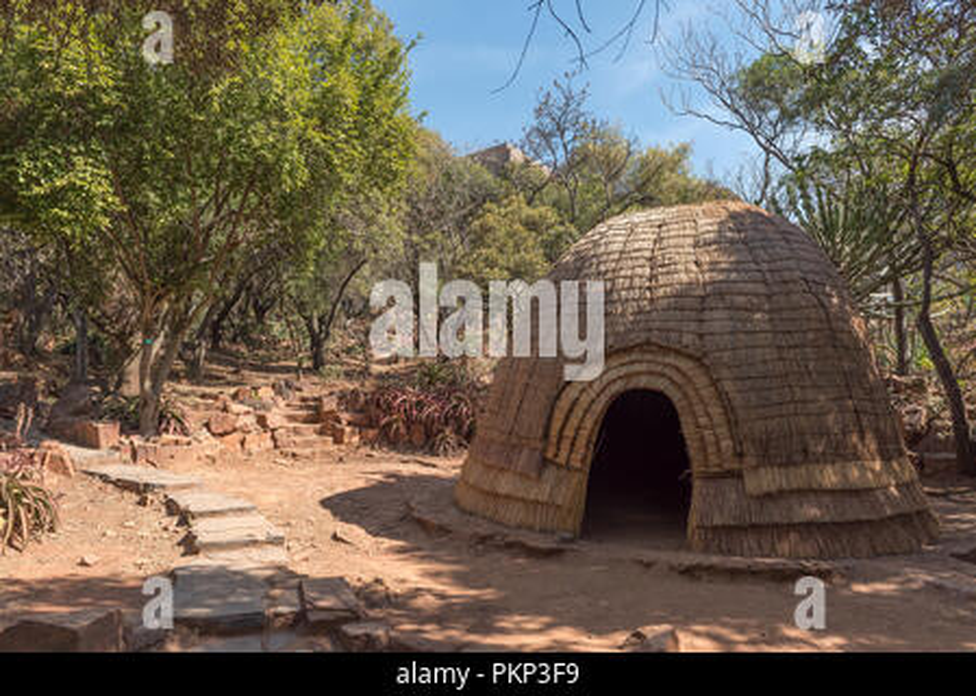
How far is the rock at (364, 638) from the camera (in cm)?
384.8
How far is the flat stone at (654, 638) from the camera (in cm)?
372.9
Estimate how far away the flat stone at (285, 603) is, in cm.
412.9
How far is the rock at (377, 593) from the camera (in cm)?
477.3
